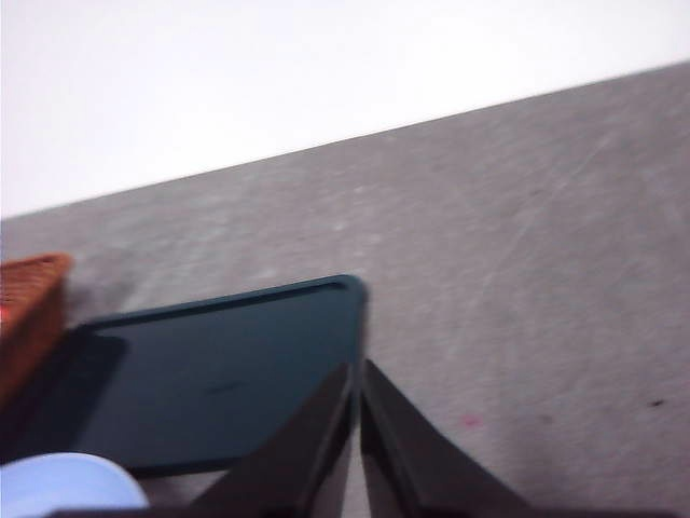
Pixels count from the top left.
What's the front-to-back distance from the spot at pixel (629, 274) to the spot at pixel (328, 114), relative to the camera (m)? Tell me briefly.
Looks like 0.398 m.
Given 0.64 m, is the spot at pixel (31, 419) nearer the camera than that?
Yes.
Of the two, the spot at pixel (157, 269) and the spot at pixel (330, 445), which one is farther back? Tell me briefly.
The spot at pixel (157, 269), by depth.
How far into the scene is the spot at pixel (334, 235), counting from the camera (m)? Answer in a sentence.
The spot at pixel (334, 235) sits about 0.480 m away.
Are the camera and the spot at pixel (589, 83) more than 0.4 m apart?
Yes.
